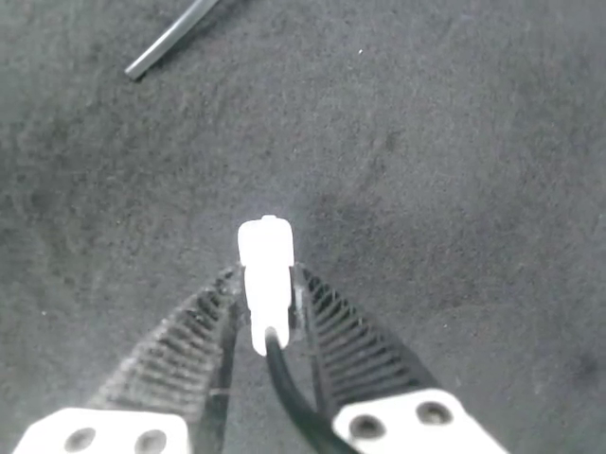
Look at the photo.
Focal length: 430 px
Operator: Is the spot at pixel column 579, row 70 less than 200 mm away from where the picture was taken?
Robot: yes
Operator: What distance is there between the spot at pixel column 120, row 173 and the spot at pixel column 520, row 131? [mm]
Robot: 140 mm
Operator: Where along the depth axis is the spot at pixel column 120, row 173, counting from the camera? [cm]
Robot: 14.3 cm
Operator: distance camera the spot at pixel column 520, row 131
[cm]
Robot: 15.5 cm
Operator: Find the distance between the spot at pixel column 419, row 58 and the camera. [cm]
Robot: 14.6 cm
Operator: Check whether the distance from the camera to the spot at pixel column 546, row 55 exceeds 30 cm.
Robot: no
